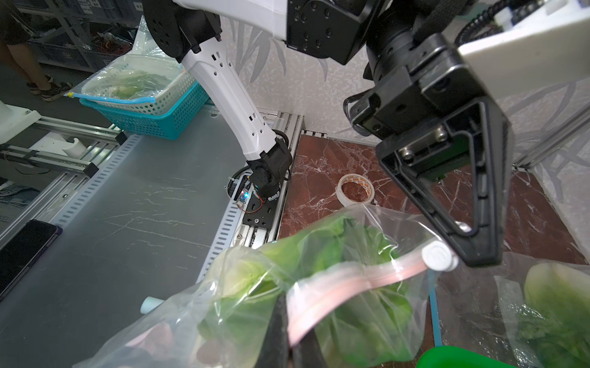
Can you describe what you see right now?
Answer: I see white and black robot arms over a work surface, with a clear zip bag of green leafy vegetables in front, a roll of tape, and a basket in the background.
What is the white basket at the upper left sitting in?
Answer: A teal basket.
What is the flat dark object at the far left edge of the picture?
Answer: It looks like a black smartphone.
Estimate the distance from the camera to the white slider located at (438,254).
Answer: ~12.0 centimeters
